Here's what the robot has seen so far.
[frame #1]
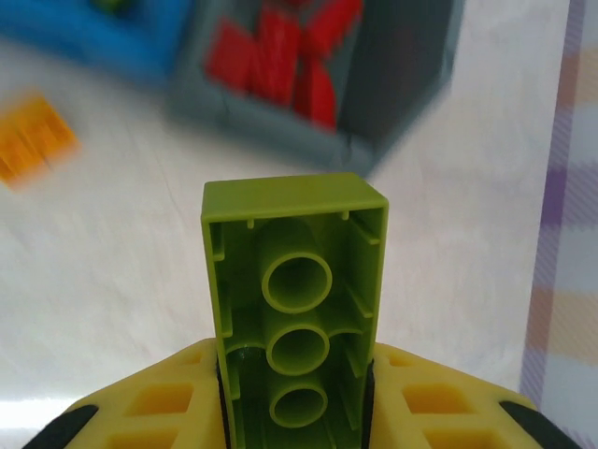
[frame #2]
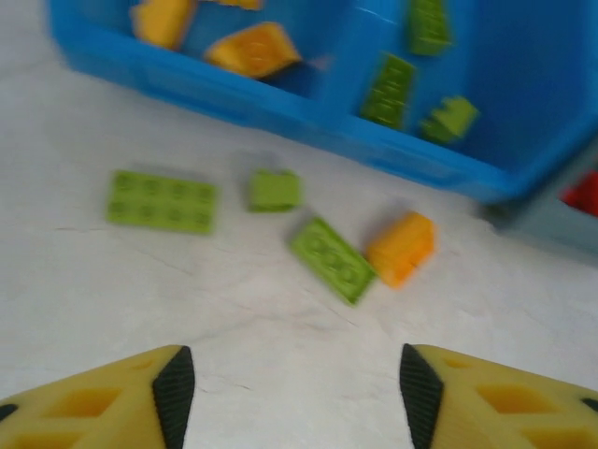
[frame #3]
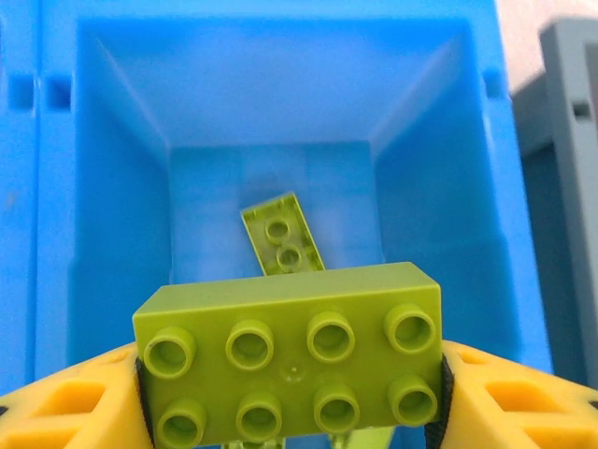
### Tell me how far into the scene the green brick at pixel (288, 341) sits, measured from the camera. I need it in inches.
3.0 inches

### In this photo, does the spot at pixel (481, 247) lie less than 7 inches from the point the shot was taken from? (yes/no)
yes

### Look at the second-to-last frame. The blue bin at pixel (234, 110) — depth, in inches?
8.9 inches

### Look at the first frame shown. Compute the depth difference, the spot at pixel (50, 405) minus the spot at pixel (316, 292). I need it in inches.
6.3 inches

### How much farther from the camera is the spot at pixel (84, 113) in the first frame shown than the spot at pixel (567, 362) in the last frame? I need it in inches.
4.6 inches

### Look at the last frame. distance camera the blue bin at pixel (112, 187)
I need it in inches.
5.2 inches

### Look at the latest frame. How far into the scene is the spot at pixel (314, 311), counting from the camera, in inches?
2.9 inches

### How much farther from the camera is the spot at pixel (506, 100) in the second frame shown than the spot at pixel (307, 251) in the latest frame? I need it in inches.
3.2 inches

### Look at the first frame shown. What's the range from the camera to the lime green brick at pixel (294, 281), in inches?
3.1 inches

